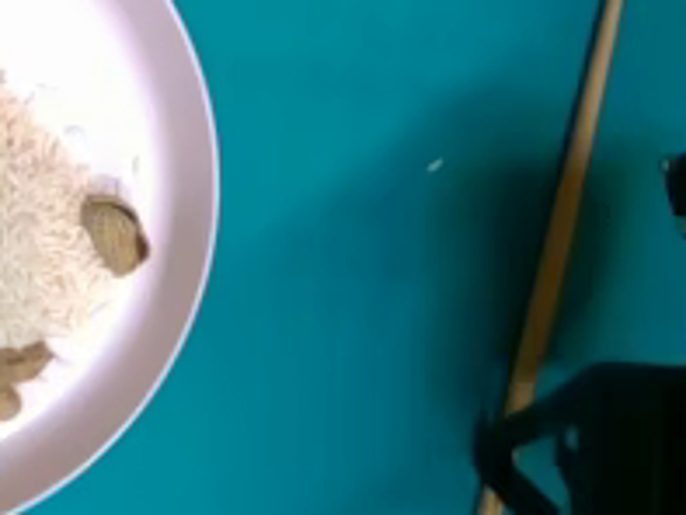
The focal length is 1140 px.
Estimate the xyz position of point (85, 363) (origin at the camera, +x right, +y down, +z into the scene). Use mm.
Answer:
(-72, 30, 310)

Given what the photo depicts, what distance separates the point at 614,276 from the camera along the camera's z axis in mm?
403

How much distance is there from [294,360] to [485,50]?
113 millimetres

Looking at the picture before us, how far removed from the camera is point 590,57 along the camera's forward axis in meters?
0.388

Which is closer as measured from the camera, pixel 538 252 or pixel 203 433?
pixel 203 433

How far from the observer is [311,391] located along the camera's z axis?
353 millimetres

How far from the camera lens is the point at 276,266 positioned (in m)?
0.342

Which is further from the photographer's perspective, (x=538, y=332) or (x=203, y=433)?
(x=538, y=332)

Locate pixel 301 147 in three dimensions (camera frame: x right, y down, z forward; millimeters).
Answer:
(-14, -32, 342)

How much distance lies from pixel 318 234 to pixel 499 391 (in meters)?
0.086

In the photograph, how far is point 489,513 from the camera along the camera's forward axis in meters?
0.388

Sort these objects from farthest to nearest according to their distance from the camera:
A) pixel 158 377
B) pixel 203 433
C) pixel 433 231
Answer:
pixel 433 231, pixel 203 433, pixel 158 377

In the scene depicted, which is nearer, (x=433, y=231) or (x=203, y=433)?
(x=203, y=433)

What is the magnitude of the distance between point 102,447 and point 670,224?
213 millimetres

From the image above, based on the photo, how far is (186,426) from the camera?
333mm

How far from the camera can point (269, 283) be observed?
0.342 metres

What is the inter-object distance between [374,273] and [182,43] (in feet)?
0.326

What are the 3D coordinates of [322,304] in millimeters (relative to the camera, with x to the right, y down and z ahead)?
(-8, 15, 351)

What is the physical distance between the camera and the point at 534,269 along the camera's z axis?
38.7 cm

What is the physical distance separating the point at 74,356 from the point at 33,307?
21 millimetres

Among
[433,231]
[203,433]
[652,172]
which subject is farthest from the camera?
[652,172]

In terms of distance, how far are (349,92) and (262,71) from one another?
0.095 feet

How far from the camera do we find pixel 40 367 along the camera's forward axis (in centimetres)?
30.3
